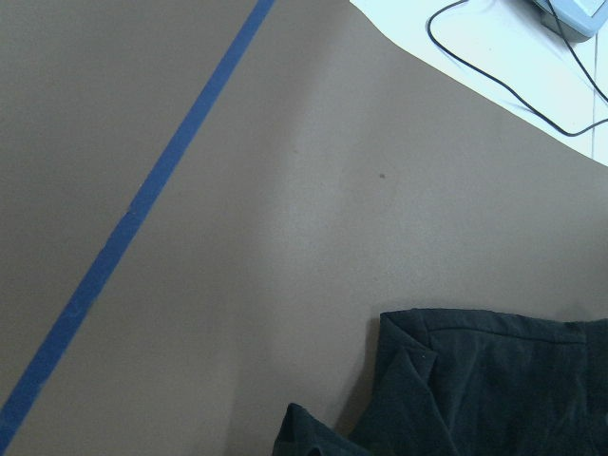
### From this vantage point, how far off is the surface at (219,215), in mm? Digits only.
244

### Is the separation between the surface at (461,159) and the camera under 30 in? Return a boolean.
True

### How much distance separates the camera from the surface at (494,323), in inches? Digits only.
11

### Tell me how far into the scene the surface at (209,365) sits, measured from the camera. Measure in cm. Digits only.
22

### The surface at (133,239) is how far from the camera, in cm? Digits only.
22

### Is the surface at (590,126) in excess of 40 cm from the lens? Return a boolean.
True

